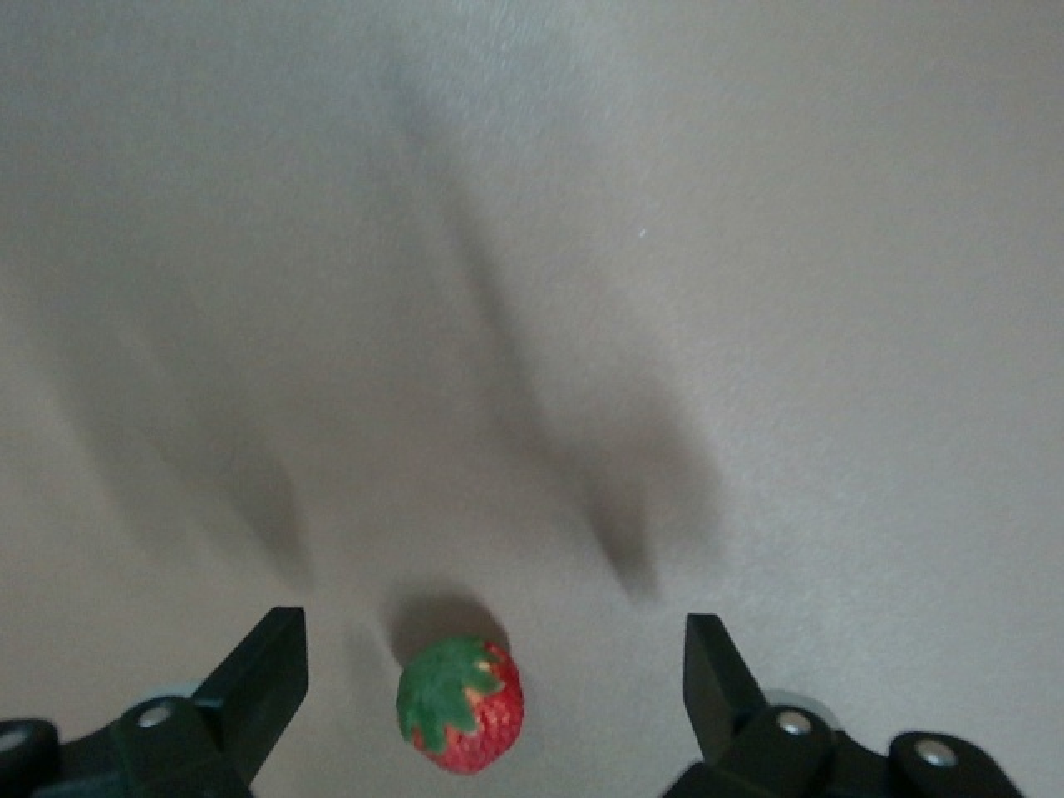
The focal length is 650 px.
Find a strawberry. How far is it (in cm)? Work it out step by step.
Position in the image: (459, 702)
Opposite edges: (417, 747), (509, 655)
Apparent size = √((509 - 417)² + (747 - 655)²) = 130 px
Real size ≈ 3.0 cm
Depth = focal length × real size / apparent size = 650 × 3.0 / 130 = 15.0 cm
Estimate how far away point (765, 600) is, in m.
0.166
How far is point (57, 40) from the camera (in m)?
0.154
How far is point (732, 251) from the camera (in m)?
0.155
